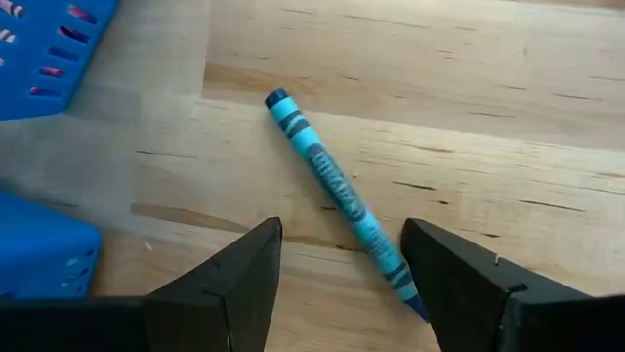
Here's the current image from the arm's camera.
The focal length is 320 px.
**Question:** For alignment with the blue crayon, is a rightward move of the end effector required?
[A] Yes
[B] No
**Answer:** [B] No

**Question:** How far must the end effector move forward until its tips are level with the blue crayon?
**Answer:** 0.007 m

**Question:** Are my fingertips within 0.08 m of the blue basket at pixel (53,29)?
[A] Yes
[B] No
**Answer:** [B] No

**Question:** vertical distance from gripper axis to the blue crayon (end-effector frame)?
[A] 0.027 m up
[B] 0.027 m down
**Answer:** [A] 0.027 m up

